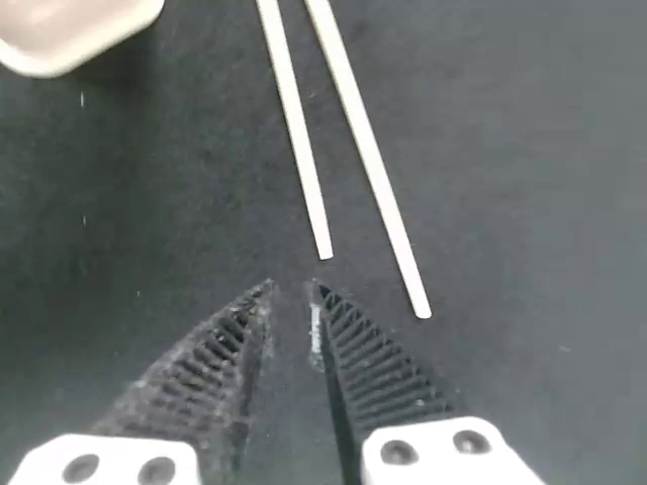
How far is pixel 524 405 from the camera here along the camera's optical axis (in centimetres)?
28.7

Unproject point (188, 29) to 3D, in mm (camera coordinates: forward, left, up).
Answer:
(214, 71, 100)

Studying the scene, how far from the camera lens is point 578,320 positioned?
0.294 metres

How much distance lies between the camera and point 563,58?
0.281 metres

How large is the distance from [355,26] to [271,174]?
90mm

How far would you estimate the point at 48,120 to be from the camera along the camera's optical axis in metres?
0.203

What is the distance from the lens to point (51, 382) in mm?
212

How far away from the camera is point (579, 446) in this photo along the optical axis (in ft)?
0.993

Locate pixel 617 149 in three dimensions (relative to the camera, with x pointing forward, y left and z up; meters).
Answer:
(0.295, -0.179, 0.061)

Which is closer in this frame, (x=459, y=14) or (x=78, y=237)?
(x=78, y=237)

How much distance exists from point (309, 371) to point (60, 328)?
0.122m

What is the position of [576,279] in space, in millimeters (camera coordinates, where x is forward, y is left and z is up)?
(291, -151, -23)

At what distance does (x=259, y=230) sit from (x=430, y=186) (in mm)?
100

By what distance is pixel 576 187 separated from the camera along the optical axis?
0.287 m

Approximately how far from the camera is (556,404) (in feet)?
0.965

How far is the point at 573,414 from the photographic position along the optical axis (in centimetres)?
29.9

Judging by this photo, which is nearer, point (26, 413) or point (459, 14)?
point (26, 413)

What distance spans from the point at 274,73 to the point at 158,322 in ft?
0.446

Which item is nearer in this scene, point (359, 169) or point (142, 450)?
point (142, 450)

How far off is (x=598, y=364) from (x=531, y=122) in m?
0.164

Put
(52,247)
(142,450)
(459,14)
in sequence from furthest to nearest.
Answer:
(459,14)
(52,247)
(142,450)

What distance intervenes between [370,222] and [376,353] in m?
0.151

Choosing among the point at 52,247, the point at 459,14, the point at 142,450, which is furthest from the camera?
the point at 459,14
